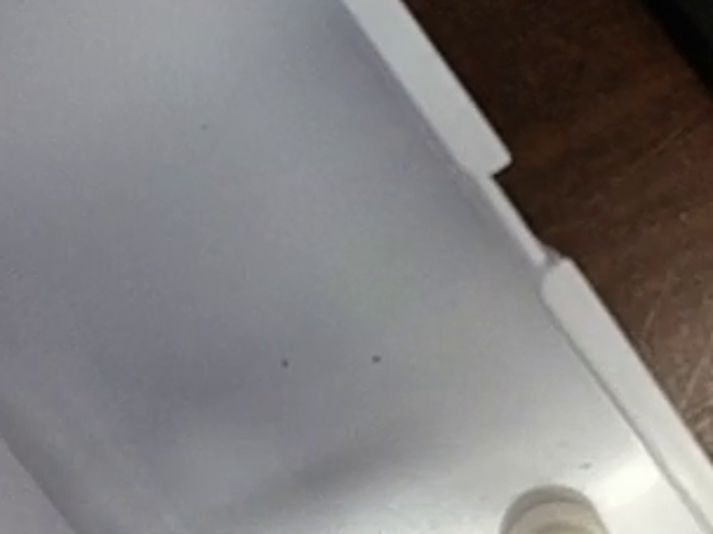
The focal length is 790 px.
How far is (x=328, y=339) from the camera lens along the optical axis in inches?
5.32

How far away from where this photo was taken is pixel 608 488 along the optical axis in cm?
13.5

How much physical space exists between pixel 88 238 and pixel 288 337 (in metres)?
0.040

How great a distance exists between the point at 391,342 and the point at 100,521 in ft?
0.220

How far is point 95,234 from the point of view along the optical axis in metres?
0.136

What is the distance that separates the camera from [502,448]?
0.445 ft

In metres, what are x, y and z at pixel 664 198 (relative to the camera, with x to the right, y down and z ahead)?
(0.054, -0.012, 0.131)

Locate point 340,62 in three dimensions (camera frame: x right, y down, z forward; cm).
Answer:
(-0.3, -3.4, 12.9)

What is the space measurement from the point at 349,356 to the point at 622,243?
0.051 m

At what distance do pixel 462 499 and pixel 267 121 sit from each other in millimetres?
74

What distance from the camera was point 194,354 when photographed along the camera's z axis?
0.137m

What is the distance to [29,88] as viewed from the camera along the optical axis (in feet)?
0.437

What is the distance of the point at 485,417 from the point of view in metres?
0.135

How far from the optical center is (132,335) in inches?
5.42

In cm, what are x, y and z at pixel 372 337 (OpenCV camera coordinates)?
(0.3, 1.2, 13.5)

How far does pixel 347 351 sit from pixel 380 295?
11mm

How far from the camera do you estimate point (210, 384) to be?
5.42 inches

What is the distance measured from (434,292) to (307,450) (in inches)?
1.42
